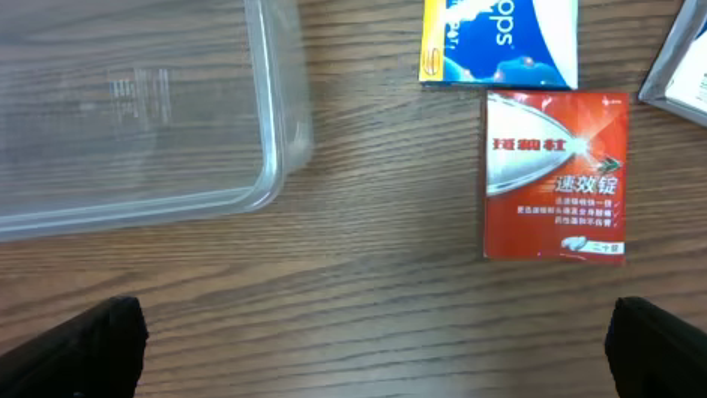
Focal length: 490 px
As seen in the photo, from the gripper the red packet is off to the right.
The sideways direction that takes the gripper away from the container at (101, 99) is right.
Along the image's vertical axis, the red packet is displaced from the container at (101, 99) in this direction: down.
